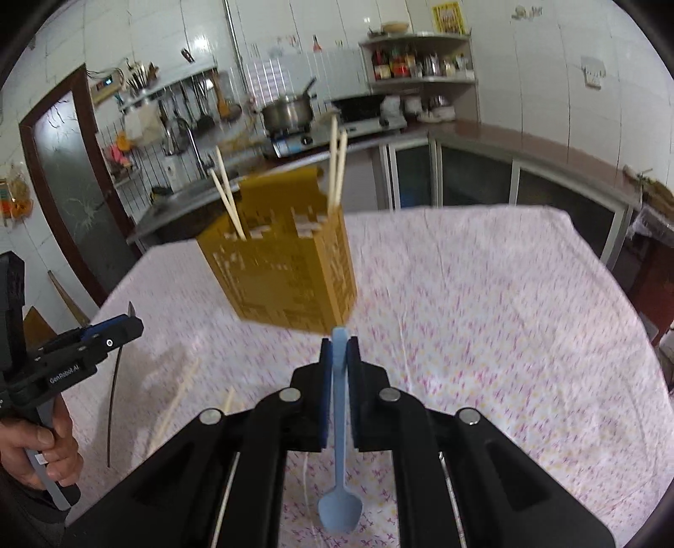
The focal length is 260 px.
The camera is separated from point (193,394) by 253 mm.
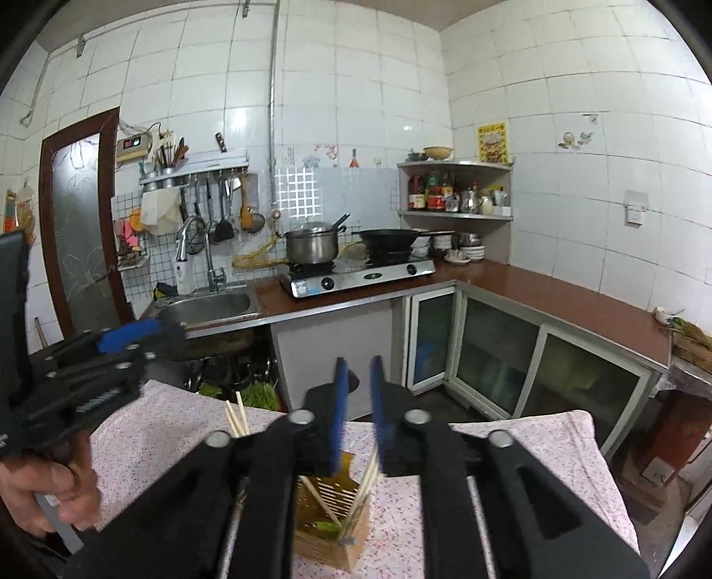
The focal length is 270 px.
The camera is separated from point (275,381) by 1219 mm.
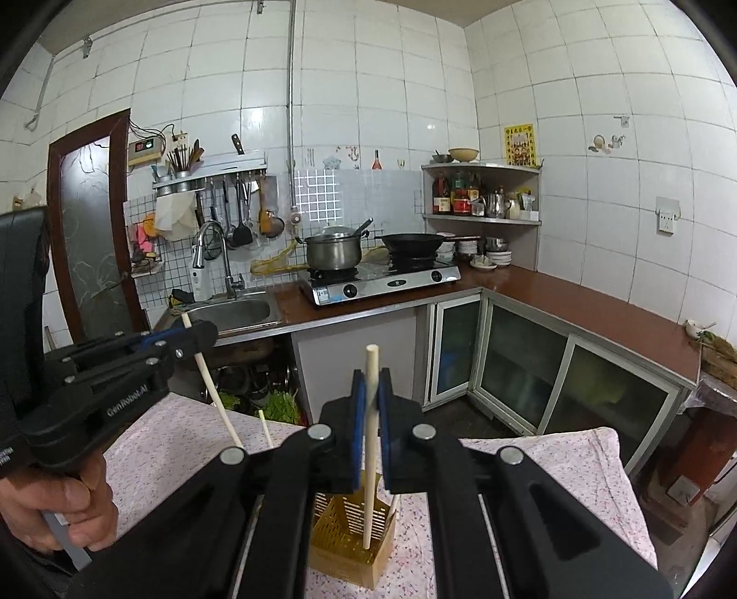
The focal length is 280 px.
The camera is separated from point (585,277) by 1266 mm.
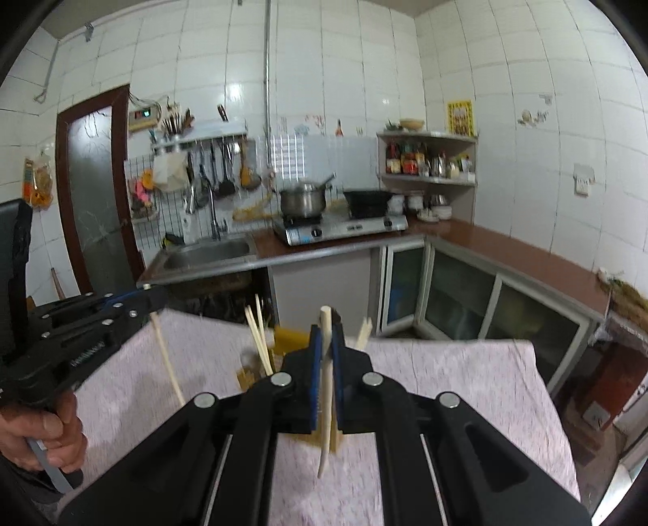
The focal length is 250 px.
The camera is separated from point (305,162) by 1563 mm.
